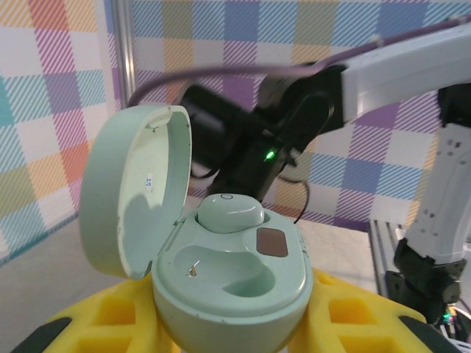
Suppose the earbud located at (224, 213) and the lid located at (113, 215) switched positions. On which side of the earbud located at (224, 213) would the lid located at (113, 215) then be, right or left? right
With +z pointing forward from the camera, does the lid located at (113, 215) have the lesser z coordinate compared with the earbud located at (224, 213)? yes
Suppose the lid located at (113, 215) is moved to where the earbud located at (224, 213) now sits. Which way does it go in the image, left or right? right
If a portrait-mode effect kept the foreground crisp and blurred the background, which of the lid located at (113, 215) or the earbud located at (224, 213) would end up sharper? the lid
